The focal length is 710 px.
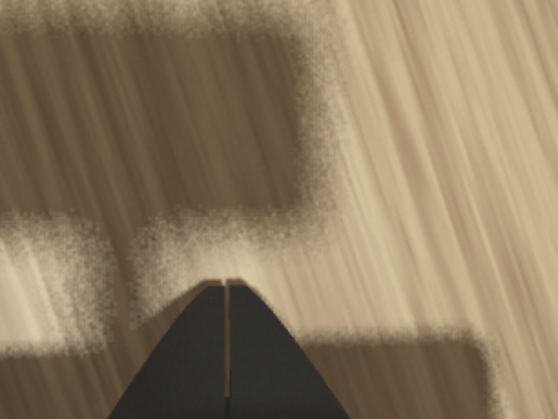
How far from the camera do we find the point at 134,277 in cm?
14.9

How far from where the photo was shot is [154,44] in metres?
0.152

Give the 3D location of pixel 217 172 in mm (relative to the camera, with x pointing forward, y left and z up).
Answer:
(154, 13, 8)

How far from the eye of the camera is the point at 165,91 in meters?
0.152

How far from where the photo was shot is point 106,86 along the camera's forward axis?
0.149 m

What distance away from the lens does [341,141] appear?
0.160m

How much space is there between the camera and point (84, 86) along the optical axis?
0.485ft

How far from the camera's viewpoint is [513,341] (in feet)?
0.550

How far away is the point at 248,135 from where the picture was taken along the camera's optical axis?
15.6 centimetres

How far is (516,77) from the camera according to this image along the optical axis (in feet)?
0.560
